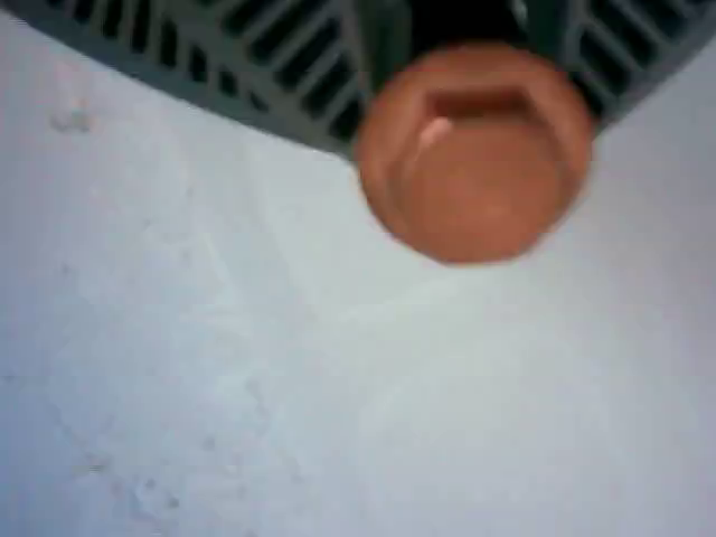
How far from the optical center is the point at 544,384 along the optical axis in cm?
23.9

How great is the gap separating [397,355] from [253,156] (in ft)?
0.351

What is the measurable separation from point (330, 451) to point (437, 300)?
82 millimetres

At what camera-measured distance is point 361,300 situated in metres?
0.224

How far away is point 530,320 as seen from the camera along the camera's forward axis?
0.236m

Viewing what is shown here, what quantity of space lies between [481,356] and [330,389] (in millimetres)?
71

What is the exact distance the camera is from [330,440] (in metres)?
0.224

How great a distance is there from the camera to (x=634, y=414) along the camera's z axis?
0.804ft

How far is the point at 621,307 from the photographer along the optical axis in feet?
0.793

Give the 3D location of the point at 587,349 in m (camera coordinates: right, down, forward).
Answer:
(0.114, 0.041, 0.241)

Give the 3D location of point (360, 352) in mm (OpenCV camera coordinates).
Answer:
(7, 40, 225)

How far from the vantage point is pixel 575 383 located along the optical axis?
24.1 cm

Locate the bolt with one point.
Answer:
[476,152]

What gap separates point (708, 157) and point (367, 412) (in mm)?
186

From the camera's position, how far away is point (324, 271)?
0.221 m
